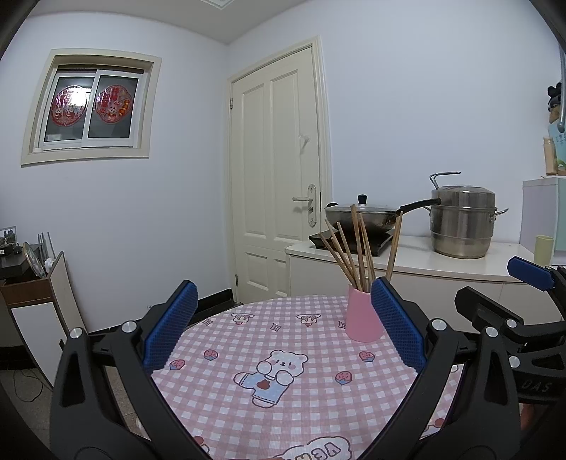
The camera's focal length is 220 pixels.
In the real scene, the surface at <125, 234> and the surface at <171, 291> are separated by two feet, point to point.
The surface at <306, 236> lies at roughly four feet from the camera.
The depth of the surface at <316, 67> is four feet.
